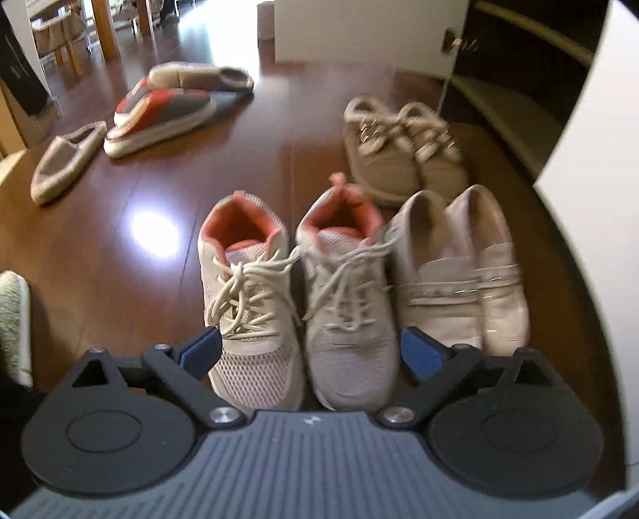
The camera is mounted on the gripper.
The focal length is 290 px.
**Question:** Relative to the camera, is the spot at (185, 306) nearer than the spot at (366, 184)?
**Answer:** Yes.

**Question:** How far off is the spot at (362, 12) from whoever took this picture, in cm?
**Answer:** Its depth is about 44.4cm.

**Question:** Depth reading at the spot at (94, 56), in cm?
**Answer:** I'd say 127.5cm.

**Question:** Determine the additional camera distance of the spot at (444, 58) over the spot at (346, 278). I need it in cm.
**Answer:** 23.5cm behind.

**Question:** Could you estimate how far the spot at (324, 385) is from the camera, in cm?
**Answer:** It's 26.6cm away.

